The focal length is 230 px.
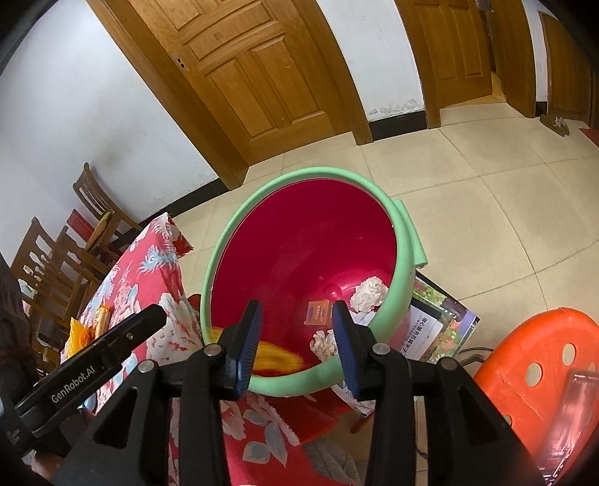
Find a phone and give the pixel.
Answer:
[577,411]

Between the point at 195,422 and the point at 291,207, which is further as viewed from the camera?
the point at 291,207

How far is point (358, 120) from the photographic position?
1073 millimetres

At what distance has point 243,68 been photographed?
39.68 inches

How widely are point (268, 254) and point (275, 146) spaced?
4.285 feet

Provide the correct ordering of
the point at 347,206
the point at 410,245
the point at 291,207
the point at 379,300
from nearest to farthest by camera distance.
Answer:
the point at 410,245
the point at 347,206
the point at 291,207
the point at 379,300

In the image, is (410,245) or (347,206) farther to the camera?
(347,206)

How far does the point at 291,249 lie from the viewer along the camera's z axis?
363mm

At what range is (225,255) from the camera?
0.994 feet

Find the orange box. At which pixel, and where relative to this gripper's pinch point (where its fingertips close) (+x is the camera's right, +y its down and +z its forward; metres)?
(318,313), offset (0.036, 0.079, 0.264)

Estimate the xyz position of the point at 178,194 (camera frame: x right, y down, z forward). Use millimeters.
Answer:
(-904, -408, 1541)

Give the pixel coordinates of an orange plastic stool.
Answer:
(542, 354)

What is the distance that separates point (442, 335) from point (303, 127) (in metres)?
1.386

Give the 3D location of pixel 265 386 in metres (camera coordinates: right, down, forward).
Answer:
(-0.024, 0.105, 0.151)

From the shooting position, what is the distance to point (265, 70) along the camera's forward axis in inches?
40.39

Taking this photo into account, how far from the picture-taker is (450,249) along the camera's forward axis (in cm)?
66.3

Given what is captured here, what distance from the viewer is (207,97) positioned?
3.738 feet

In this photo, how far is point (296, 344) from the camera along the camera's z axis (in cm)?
37.2

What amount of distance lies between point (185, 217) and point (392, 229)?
5.662ft

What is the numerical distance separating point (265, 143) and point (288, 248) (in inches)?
51.04
